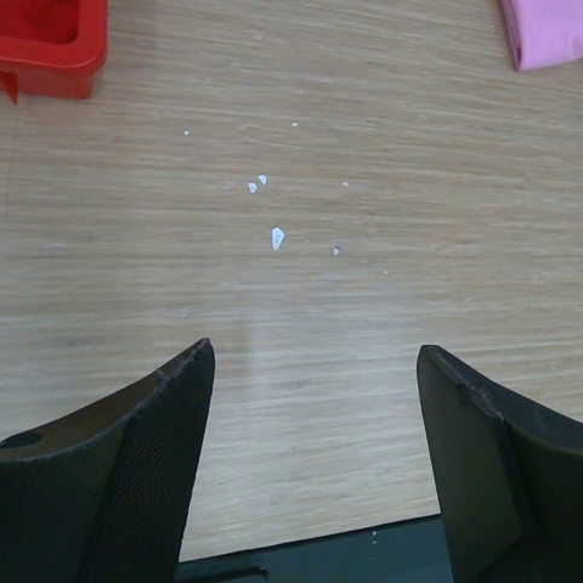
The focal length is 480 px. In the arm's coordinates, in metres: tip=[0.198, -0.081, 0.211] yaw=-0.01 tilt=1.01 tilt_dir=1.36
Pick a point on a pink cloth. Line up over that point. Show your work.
Pink cloth: at (552, 30)
Spot straight below the gripper: (236, 347)
Error right in the picture ≈ 0.266 m
Error up in the picture ≈ 0.279 m
Picture right, in the arm's axes = (cos(yaw), sin(yaw)) = (cos(-0.01), sin(-0.01)) = (1.000, -0.010)
Picture up, in the arm's axes = (-sin(yaw), cos(yaw)) = (0.010, 1.000)
Move = error right · picture right + error up · picture up = 0.266 · (1.000, -0.010) + 0.279 · (0.010, 1.000) = (0.269, 0.276) m
New position = tip + move = (0.198, -0.081) + (0.269, 0.276) = (0.467, 0.195) m
Length of the move = √(0.269² + 0.276²) = 0.385 m
Lined up before moving (within 0.02 m)? 0.385 ≥ 0.02, so no
